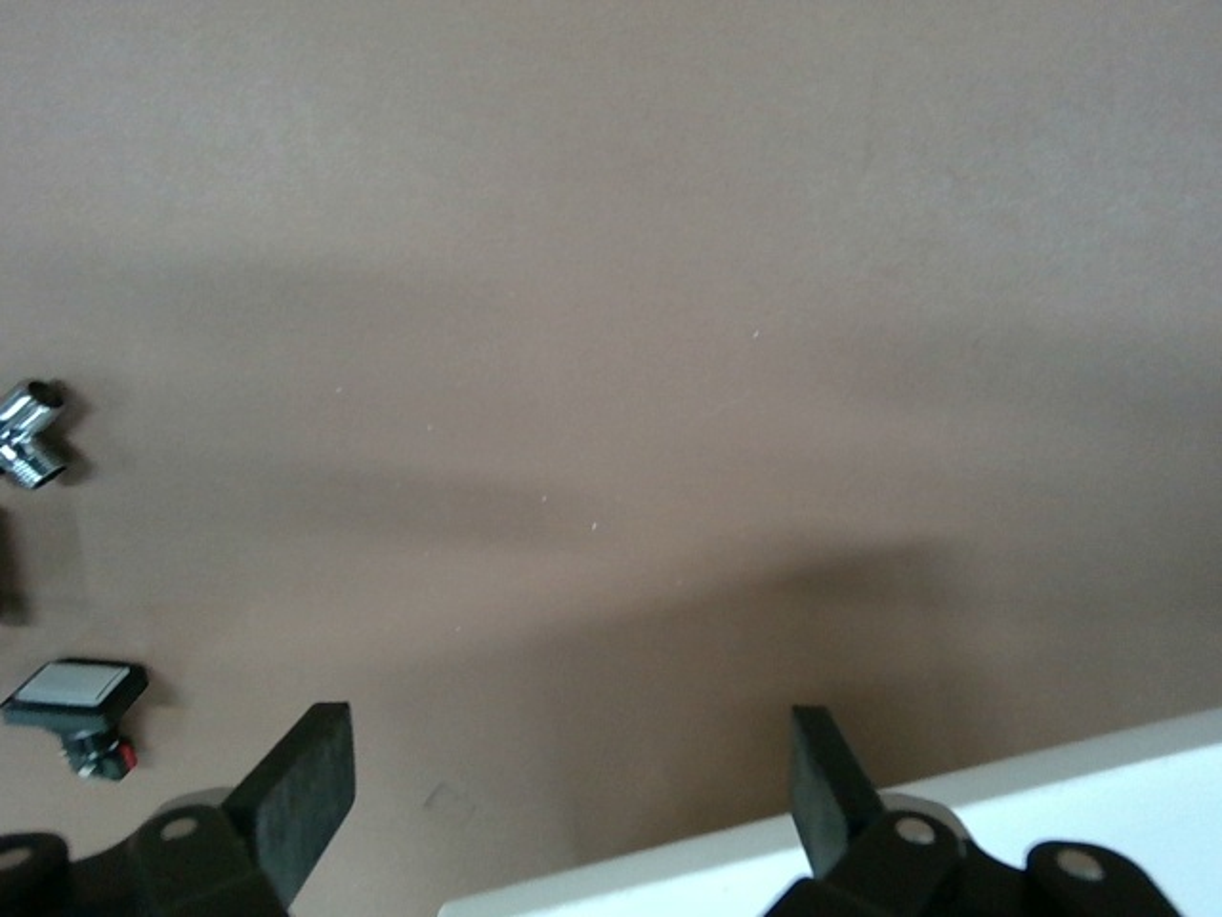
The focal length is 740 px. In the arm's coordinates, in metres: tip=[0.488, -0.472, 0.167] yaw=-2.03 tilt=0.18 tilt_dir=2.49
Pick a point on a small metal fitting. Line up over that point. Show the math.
Small metal fitting: at (31, 405)
Where the gripper would land: (607, 502)
Gap right in the image: about -0.244 m
Gap up in the image: about 0.051 m
Image right, in the arm's axes = (cos(yaw), sin(yaw)) = (cos(-2.03), sin(-2.03)) = (-0.443, -0.896)
Image up, in the arm's axes = (-sin(yaw), cos(yaw)) = (0.896, -0.443)
Move = gap right * image right + gap up * image up = -0.244 * (-0.443, -0.896) + 0.051 * (0.896, -0.443) = (0.154, 0.196) m
Goal = tip + move = (0.488, -0.472) + (0.154, 0.196) = (0.642, -0.276) m
Distance to move = sqrt(0.154^2 + 0.196^2) = 0.249 m
Already lined up (within 0.02 m)? 0.249 >= 0.02, so no
